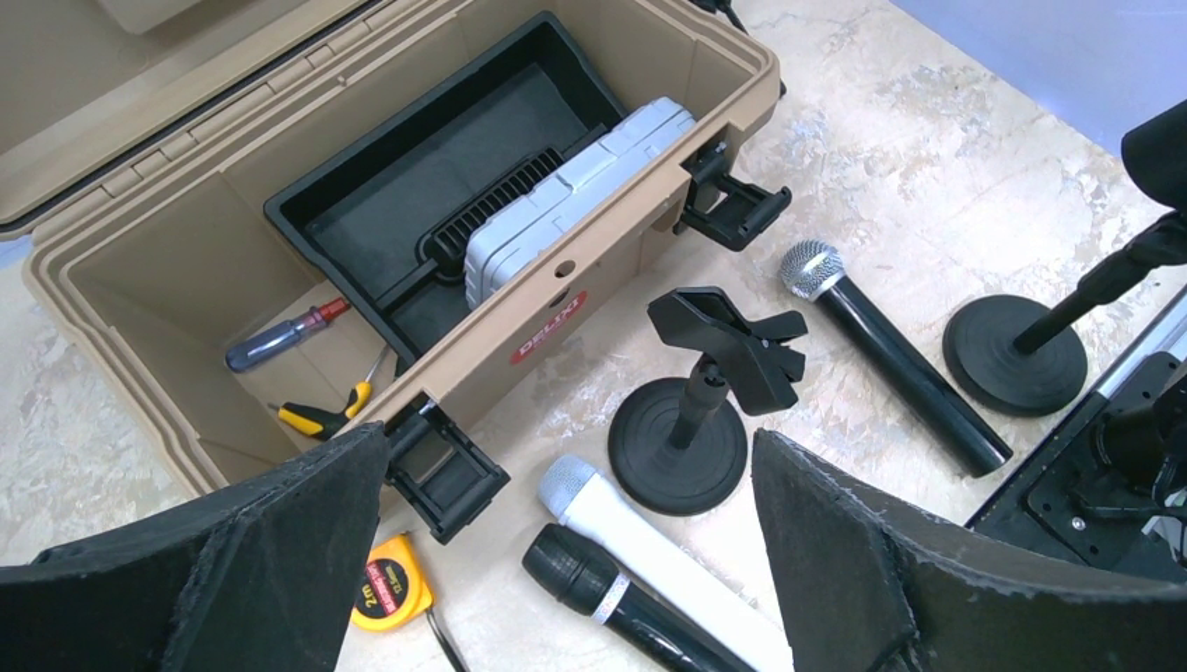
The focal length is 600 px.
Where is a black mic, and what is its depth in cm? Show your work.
Pixel: (813, 276)
Endpoints: (791, 248), (1003, 462)
Span in the image = √((1003 − 791)² + (462 − 248)²) = 301 px
Real span ≈ 23.1 cm
Depth = focal length × real span / span in the image = 600 × 23.1 / 301 = 46.0 cm
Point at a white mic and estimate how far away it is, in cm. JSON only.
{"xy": [587, 504], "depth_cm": 42.3}
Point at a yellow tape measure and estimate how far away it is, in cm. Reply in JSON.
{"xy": [394, 601], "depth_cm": 41.9}
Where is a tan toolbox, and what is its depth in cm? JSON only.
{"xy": [167, 122], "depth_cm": 37.3}
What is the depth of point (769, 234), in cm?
56.3
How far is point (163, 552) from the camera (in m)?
0.07
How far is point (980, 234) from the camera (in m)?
0.56
